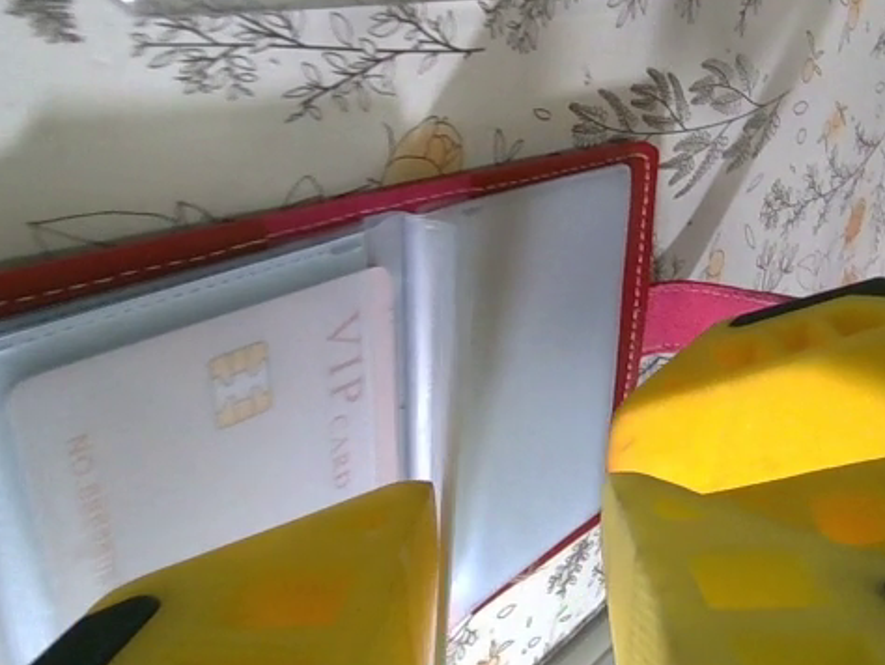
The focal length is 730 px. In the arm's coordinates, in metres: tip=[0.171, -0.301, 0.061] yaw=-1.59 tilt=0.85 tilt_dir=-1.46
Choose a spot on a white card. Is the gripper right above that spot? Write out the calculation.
White card: pixel (183, 430)
Going straight down, the gripper lands at: (342, 406)
Error right in the image ~ -0.025 m
Error up in the image ~ 0.008 m (measured in the arm's xy plane; from this camera angle, the point appears below the landing spot)
Image right, in the arm's axes = (cos(yaw), sin(yaw)) = (cos(-1.59), sin(-1.59)) = (-0.019, -1.000)
Image up, in the arm's axes = (-sin(yaw), cos(yaw)) = (1.000, -0.019)
Move = error right * image right + error up * image up = -0.025 * (-0.019, -1.000) + 0.008 * (1.000, -0.019) = (0.008, 0.025) m
Goal = tip + move = (0.171, -0.301) + (0.008, 0.025) = (0.179, -0.276) m
Length of the move = sqrt(0.008**2 + 0.025**2) = 0.026 m
Lined up (within 0.02 m)? 0.026 >= 0.02, so no
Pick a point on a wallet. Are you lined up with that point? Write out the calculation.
Wallet: pixel (531, 339)
Going straight down, the gripper lands at: (342, 406)
Error right in the image ~ 0.047 m
Error up in the image ~ -0.007 m (measured in the arm's xy plane; from this camera angle, the point appears above the landing spot)
Image right, in the arm's axes = (cos(yaw), sin(yaw)) = (cos(-1.59), sin(-1.59)) = (-0.019, -1.000)
Image up, in the arm's axes = (-sin(yaw), cos(yaw)) = (1.000, -0.019)
Move = error right * image right + error up * image up = 0.047 * (-0.019, -1.000) + (-0.007) * (1.000, -0.019) = (-0.008, -0.047) m
Goal = tip + move = (0.171, -0.301) + (-0.008, -0.047) = (0.163, -0.348) m
Length of the move = sqrt((-0.008)**2 + (-0.047)**2) = 0.048 m
Lined up (within 0.02 m)? 0.048 >= 0.02, so no
